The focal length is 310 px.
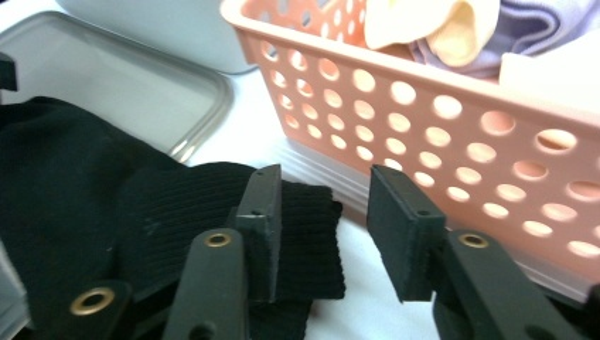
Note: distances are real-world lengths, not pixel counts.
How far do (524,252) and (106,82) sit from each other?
0.309 metres

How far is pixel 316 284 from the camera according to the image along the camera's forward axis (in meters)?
0.118

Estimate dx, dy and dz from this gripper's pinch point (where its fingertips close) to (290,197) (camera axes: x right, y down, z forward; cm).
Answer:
(-1.3, 0.4, 3.5)

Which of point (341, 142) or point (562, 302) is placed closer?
point (562, 302)

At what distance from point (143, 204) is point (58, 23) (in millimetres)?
302

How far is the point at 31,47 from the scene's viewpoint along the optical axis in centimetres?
31.1

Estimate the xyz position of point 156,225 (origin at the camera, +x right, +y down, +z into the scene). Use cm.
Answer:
(-7.0, 2.7, 15.1)

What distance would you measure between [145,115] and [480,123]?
8.53 inches

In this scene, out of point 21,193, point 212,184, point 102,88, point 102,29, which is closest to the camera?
point 212,184

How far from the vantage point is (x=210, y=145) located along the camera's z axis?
201 mm

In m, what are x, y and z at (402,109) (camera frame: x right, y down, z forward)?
(0.038, -0.022, 0.111)

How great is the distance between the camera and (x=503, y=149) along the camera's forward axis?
0.320 feet

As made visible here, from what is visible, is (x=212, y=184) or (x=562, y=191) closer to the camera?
(x=562, y=191)

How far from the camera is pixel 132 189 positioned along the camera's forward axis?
0.574 feet

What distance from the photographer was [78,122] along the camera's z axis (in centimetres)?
21.6

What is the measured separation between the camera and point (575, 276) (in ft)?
0.410

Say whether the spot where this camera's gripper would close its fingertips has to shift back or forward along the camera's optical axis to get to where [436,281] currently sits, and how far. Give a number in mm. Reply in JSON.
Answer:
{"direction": "back", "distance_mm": 40}

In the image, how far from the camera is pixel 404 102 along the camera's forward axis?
10.8 cm

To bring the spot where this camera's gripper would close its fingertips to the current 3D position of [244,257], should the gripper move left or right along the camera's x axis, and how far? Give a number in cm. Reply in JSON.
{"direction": "left", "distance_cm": 2.1}

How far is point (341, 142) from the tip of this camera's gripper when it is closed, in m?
0.051

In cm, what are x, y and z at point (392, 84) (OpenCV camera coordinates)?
(3.2, -2.9, 10.4)

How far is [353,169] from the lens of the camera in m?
0.174

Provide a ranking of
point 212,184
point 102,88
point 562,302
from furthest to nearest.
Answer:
1. point 102,88
2. point 212,184
3. point 562,302

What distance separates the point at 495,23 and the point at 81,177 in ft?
0.815

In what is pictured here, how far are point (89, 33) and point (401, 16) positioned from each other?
0.992ft

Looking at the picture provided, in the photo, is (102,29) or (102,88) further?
(102,29)

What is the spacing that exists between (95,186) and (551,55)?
268 mm
